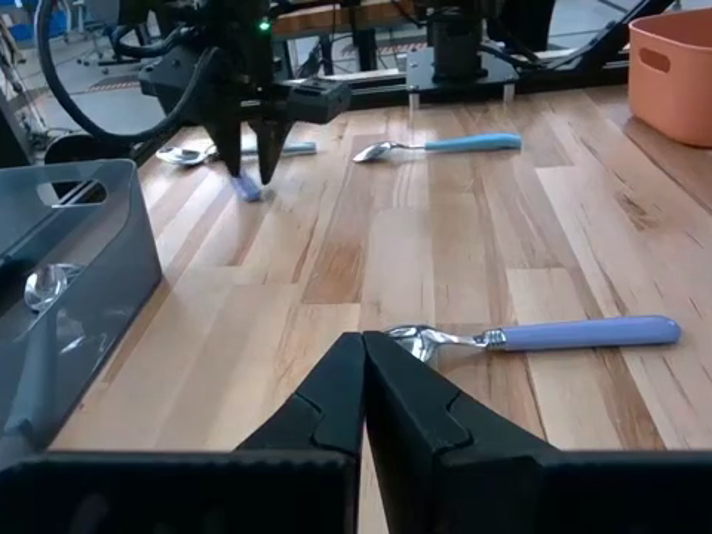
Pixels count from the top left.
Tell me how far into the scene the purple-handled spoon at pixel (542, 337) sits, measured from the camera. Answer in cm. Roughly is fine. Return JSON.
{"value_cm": 25}
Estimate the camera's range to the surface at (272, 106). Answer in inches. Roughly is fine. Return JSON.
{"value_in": 15}
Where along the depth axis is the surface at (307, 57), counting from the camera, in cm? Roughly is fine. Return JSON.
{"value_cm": 229}
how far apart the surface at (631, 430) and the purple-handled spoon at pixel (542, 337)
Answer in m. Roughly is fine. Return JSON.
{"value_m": 0.06}
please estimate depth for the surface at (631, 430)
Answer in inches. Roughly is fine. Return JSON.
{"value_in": 8}
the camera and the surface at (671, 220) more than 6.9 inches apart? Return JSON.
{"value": true}
